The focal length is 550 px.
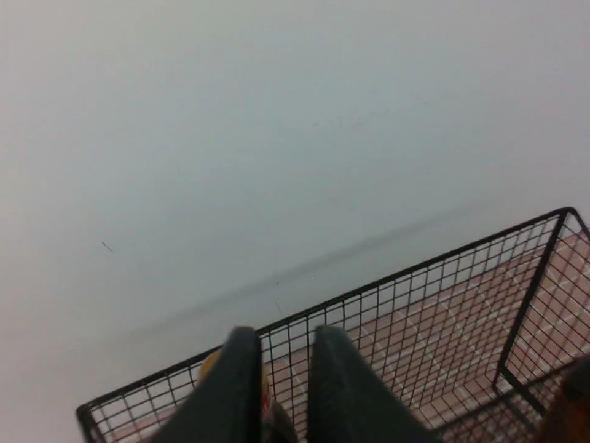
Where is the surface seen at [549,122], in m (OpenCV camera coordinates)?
(0.238, -0.093, 0.532)

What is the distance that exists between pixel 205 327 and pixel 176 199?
153 millimetres

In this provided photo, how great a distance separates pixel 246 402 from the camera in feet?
0.28

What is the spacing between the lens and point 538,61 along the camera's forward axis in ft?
1.54

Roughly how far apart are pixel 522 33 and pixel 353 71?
15.1 centimetres

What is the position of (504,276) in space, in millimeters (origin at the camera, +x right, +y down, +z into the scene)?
(255, 67, 688)

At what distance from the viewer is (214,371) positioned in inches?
3.66

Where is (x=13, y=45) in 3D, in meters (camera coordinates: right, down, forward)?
(-0.143, -0.089, 0.279)

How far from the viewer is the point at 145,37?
308 millimetres

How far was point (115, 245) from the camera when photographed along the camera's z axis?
394 millimetres

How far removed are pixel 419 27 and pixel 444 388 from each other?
36.7 cm

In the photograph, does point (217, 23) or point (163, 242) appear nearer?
point (217, 23)

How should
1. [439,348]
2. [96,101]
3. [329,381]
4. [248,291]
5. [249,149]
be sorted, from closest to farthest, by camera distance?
[329,381]
[96,101]
[249,149]
[248,291]
[439,348]

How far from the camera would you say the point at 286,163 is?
1.371 feet

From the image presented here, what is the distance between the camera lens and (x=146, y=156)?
359 millimetres

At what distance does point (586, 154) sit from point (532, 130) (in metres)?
0.11

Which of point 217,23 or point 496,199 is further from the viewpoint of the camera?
point 496,199

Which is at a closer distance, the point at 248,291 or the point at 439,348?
the point at 248,291

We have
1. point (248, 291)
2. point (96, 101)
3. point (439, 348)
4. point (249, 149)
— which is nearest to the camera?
point (96, 101)

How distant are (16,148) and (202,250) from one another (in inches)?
6.41

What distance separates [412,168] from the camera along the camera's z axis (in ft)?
1.60

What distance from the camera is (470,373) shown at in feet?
1.92

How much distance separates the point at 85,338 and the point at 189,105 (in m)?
0.21
